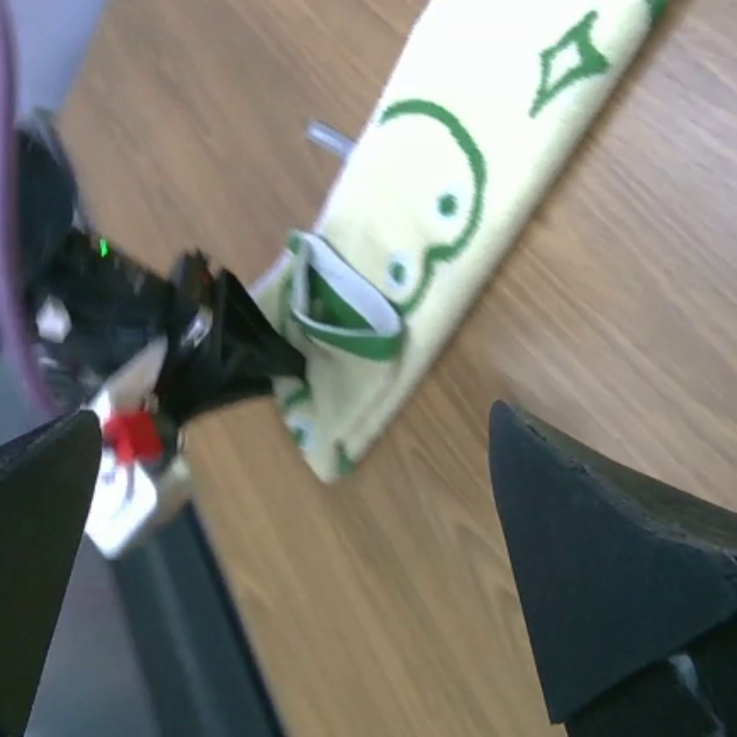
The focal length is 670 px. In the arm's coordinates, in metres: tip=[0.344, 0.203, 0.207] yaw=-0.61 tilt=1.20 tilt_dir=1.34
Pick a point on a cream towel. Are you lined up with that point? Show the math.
Cream towel: at (534, 24)
Where the gripper would land, going straight down: (608, 431)
Gap right in the image ~ -0.012 m
Gap up in the image ~ 0.186 m
Image right, in the arm's axes = (cos(yaw), sin(yaw)) = (cos(-0.61), sin(-0.61)) = (0.820, -0.573)
Image up, in the arm's axes = (-sin(yaw), cos(yaw)) = (0.573, 0.820)
Move = gap right * image right + gap up * image up = -0.012 * (0.820, -0.573) + 0.186 * (0.573, 0.820) = (0.097, 0.159) m
Goal = tip + move = (0.344, 0.203) + (0.097, 0.159) = (0.441, 0.362) m
Distance to move = sqrt(0.097**2 + 0.159**2) = 0.186 m
Lined up (within 0.02 m)? 0.186 >= 0.02, so no
